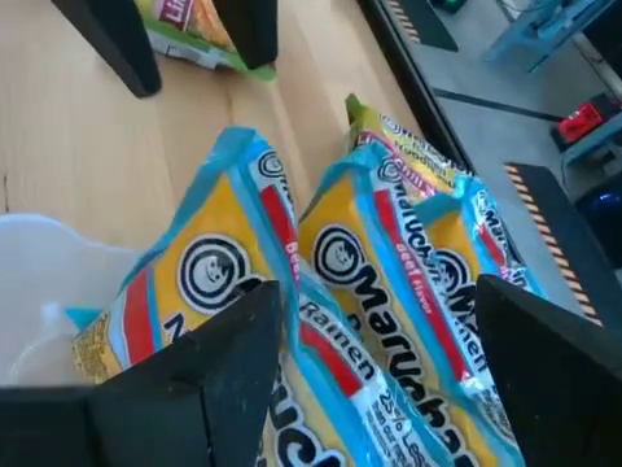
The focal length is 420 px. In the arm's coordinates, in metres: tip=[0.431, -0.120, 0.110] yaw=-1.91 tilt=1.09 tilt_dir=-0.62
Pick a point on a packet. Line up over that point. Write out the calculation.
Packet: pixel (432, 175)
Going straight down, the gripper lands at: (347, 320)
Offset right in the picture: about 0.115 m
Offset up in the picture: about 0.170 m
Picture right, in the arm's axes = (cos(yaw), sin(yaw)) = (cos(-1.91), sin(-1.91)) = (-0.333, -0.943)
Picture up, in the arm's axes = (-sin(yaw), cos(yaw)) = (0.943, -0.333)
Move = offset right * picture right + offset up * picture up = 0.115 * (-0.333, -0.943) + 0.170 * (0.943, -0.333) = (0.122, -0.165) m
Target = tip + move = (0.431, -0.120) + (0.122, -0.165) = (0.553, -0.285) m
Distance to move = sqrt(0.122^2 + (-0.165)^2) = 0.205 m
Lined up before moving (within 0.02 m)? 0.205 >= 0.02, so no
